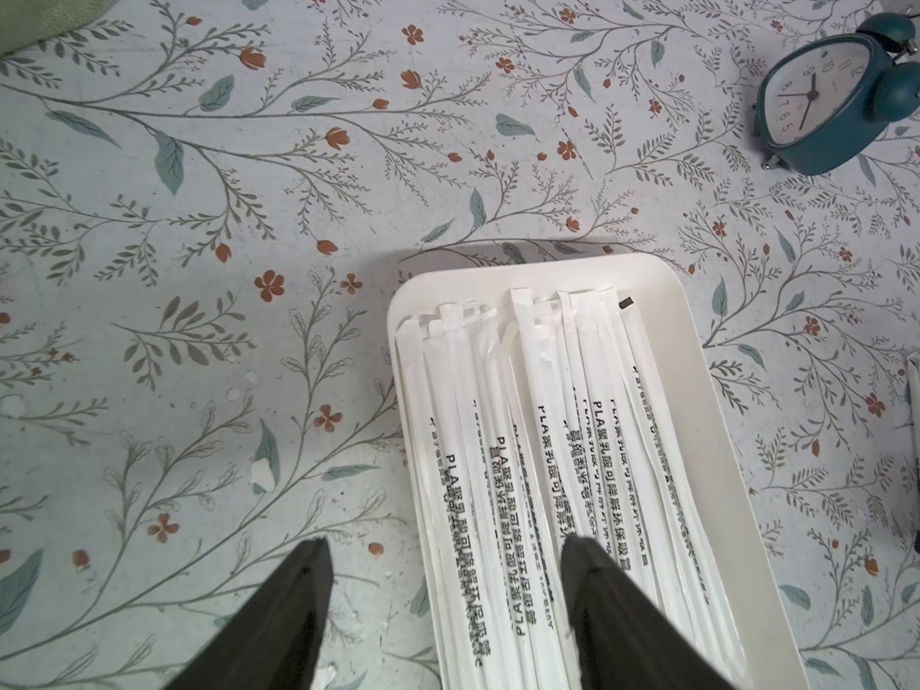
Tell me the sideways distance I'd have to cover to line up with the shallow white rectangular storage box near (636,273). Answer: For the shallow white rectangular storage box near (636,273): 11.0 cm to the right.
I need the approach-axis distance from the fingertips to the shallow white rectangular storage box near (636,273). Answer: 17.4 cm along the approach axis.
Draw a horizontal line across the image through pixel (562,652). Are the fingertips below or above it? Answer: The fingertips appear above pixel (562,652) in the image.
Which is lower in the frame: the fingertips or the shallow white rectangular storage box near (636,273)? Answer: The fingertips are lower in the frame.
